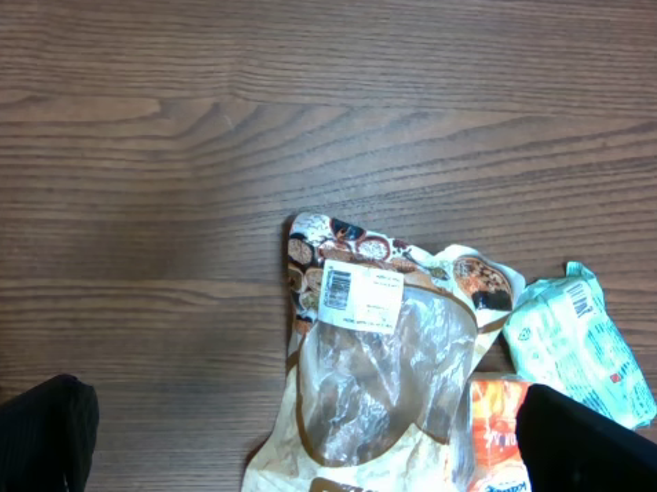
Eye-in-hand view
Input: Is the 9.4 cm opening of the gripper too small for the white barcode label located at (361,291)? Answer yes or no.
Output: no
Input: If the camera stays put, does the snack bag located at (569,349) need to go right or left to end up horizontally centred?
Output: left
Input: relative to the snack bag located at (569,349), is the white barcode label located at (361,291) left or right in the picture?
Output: left
